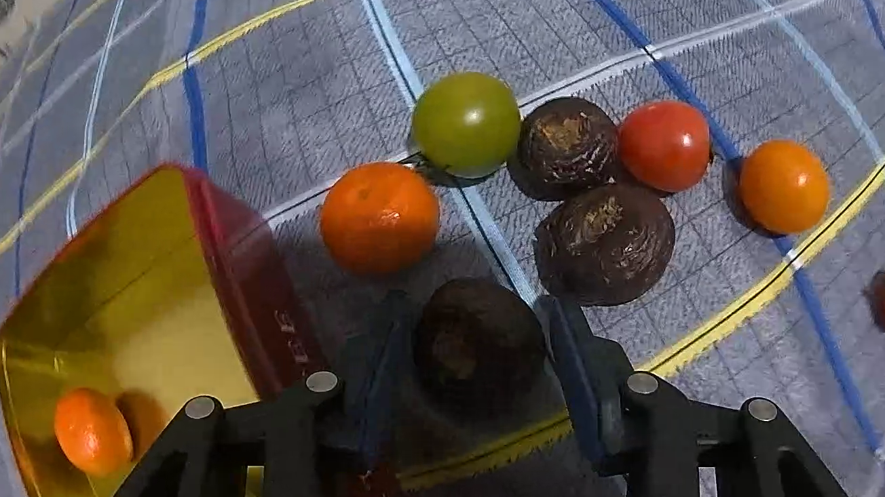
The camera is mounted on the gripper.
Estimate depth: the red tomato at column 664, row 145.
0.126 metres
Distance from the dark round fruit at column 481, row 343 to the mandarin at column 379, row 217?
0.046 metres
Quick check: width of the mandarin at column 379, row 217?
0.038 metres
Estimate, in the real 3D scene, the distance from the green tomato at column 465, row 123 to the red tomato at column 664, row 145.
0.065 metres
How far away does the mandarin at column 379, row 217 sit from the point where this was shot?
0.120 metres
Is the green tomato at column 465, row 123 nearer the camera than the dark round fruit at column 481, row 343, or is it the reverse?
the dark round fruit
